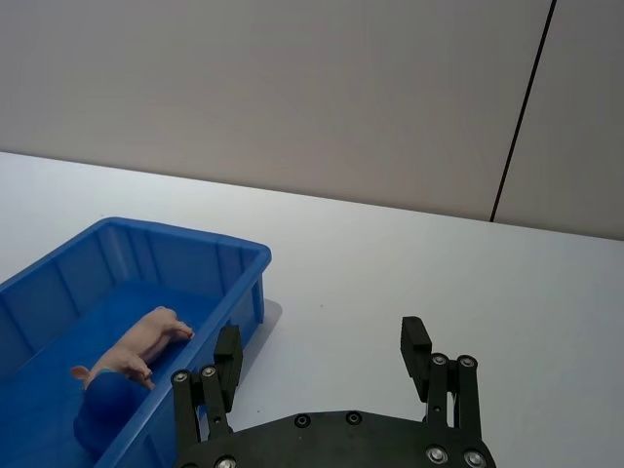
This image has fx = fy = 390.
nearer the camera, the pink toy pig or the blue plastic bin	The pink toy pig
